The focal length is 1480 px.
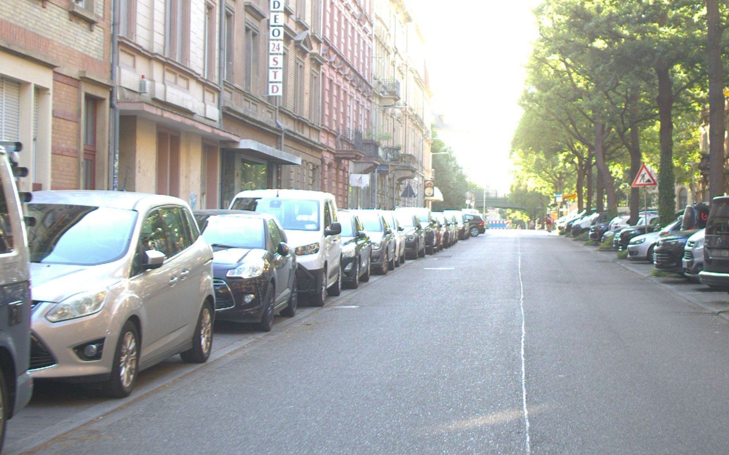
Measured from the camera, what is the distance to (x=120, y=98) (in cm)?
3022

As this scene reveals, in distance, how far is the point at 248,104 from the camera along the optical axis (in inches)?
1732

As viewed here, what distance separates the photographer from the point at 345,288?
84.1 feet

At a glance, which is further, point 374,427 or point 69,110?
point 69,110

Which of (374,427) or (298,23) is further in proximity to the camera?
(298,23)

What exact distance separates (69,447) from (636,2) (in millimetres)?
37894

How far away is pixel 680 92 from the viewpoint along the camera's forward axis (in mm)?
46420

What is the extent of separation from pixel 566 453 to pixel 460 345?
723 centimetres

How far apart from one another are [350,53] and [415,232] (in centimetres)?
2910

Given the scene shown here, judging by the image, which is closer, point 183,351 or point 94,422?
point 94,422

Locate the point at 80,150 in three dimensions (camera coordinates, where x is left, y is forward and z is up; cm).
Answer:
(533, 2783, 144)

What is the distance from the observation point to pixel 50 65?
25.8 meters

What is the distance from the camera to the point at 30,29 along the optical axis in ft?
81.6

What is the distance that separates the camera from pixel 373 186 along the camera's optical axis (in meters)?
78.3

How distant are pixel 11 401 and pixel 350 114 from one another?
61.0 m

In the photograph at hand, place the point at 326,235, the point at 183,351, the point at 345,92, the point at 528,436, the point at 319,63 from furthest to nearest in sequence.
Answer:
the point at 345,92
the point at 319,63
the point at 326,235
the point at 183,351
the point at 528,436

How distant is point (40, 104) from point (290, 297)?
8.48 m

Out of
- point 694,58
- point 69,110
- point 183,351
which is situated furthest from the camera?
point 694,58

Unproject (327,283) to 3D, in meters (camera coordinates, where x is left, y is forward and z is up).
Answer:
(0.56, 22.52, -0.84)

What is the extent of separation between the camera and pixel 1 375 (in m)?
8.32

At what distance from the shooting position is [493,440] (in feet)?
32.7

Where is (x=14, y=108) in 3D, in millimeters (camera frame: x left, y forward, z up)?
(5810, 24687, 1969)

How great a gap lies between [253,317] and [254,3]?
28039 mm
